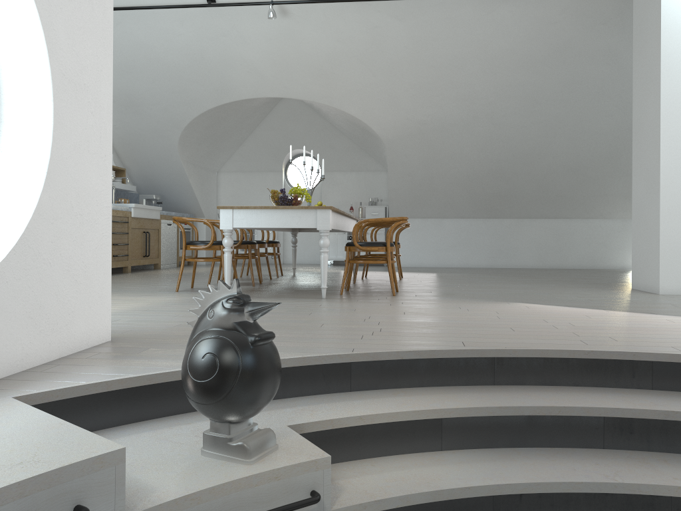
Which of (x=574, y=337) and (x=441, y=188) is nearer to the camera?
(x=574, y=337)

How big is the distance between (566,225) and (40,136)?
985 centimetres

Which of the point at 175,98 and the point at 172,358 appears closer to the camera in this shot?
the point at 172,358

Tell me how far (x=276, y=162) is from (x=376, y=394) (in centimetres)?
959

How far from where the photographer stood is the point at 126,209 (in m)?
8.49

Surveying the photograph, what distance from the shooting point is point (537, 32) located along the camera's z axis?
7724mm

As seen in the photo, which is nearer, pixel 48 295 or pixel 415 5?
pixel 48 295

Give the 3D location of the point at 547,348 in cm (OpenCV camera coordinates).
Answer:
(100, 53, 283)

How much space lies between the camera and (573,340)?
3063 mm

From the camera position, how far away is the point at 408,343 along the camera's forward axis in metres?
2.93

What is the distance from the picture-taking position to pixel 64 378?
2169 mm

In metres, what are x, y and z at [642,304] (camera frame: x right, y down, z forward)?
(2.47, 0.54, 4.81)

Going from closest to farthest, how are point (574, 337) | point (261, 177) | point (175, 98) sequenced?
point (574, 337), point (175, 98), point (261, 177)

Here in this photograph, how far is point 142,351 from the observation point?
2.68 m

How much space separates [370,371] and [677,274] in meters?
4.33

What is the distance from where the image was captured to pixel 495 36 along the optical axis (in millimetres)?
7812

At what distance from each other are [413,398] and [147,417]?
1098mm

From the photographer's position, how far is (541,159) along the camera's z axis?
957 cm

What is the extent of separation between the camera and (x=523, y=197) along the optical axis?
33.9 ft

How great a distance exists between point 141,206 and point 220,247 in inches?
148

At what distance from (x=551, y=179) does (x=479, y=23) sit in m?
3.37

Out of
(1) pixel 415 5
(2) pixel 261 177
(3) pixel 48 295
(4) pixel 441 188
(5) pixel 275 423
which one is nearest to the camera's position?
(5) pixel 275 423

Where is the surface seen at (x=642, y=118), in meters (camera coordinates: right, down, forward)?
(3.15, -1.24, 6.16)
